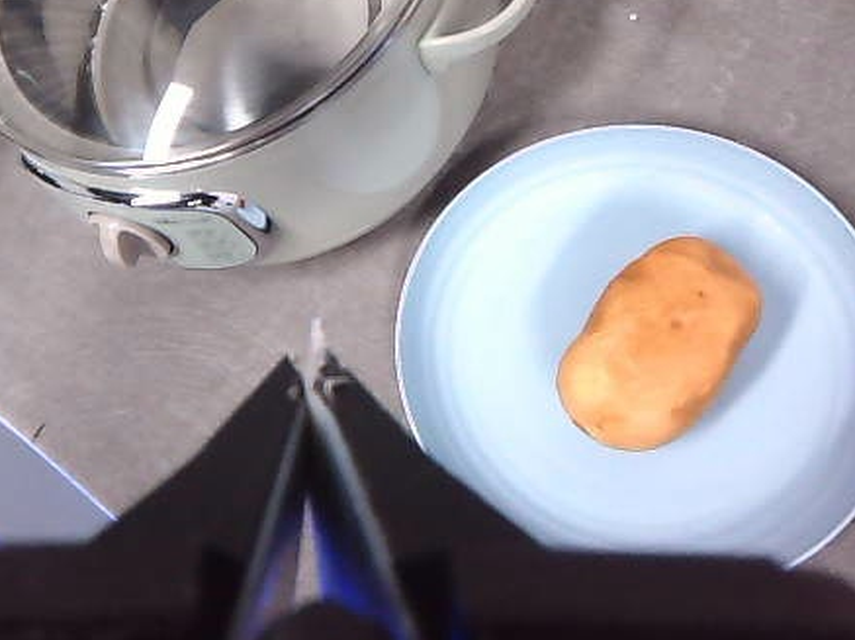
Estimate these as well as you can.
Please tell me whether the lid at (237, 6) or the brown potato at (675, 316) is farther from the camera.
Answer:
The lid
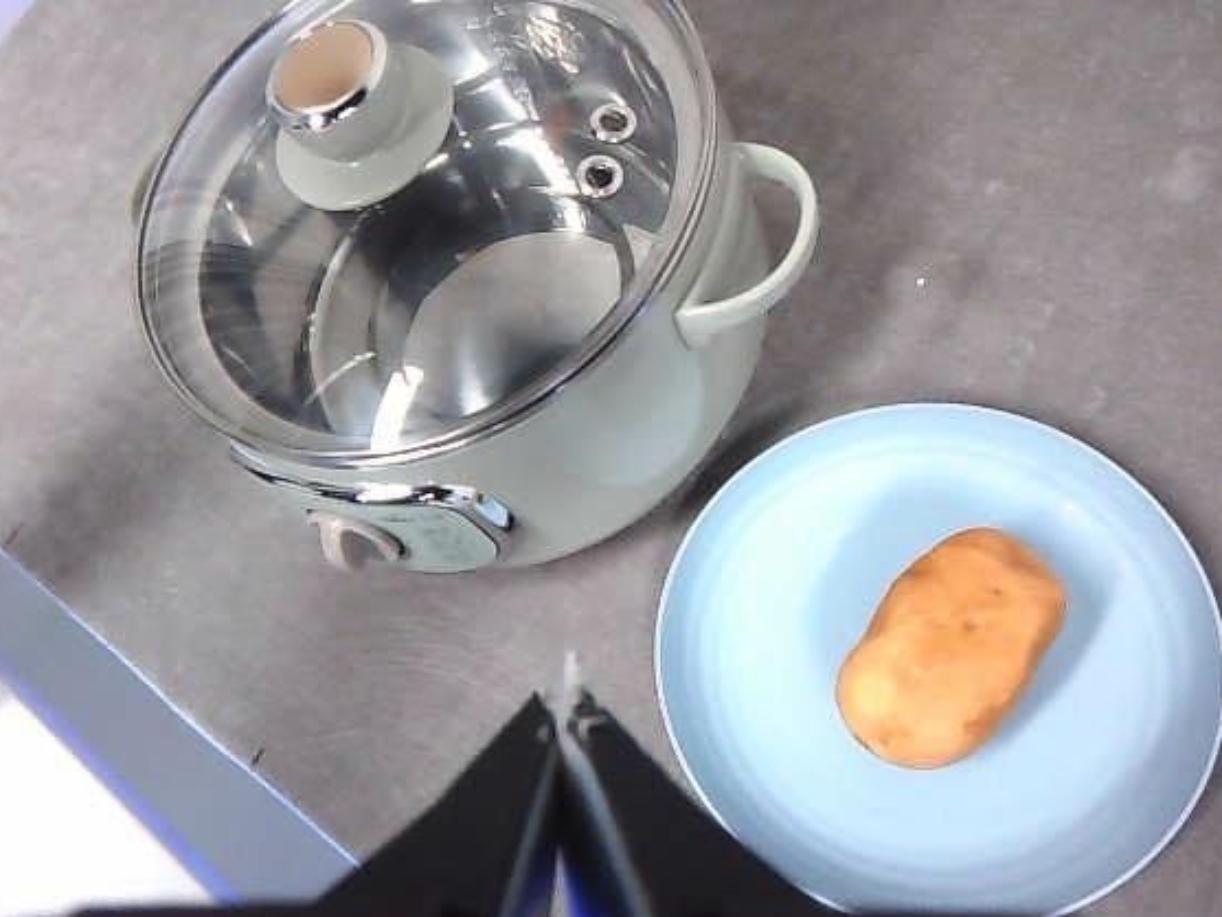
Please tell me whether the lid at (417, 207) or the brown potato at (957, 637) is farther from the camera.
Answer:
The lid
